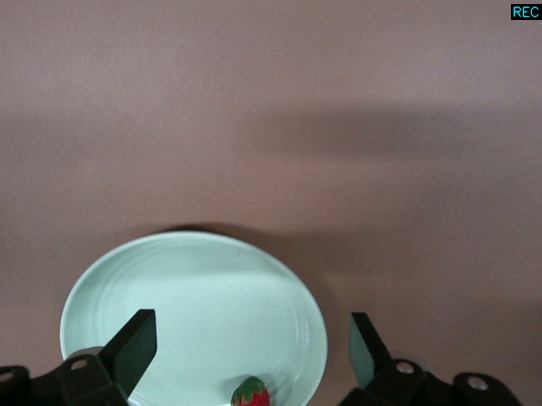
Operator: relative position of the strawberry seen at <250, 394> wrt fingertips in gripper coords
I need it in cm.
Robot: The move is 0.8 centimetres left, 10.0 centimetres down and 9.3 centimetres forward.
